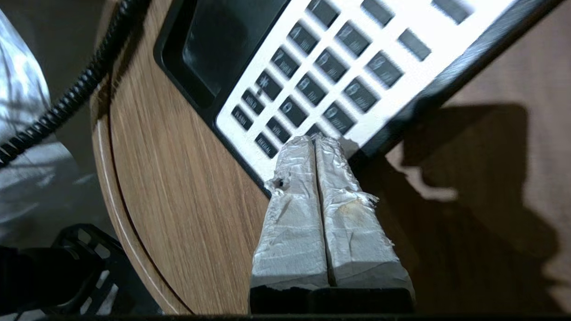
viewer distance to the spot at pixel (93,224): 492 mm
the spot at pixel (59,23) depth from viewpoint: 382 mm
nearer the camera, the spot at pixel (204,74) or the spot at pixel (229,21): The spot at pixel (229,21)
the spot at pixel (119,219) depth: 271 mm
depth of the spot at pixel (246,147): 168 mm
camera range to the spot at pixel (558,215): 138 mm
the spot at pixel (93,224) ↔ the spot at pixel (59,23) distance: 305 mm
straight-line distance the spot at pixel (119,219) to the spot at pixel (246,147): 177 mm
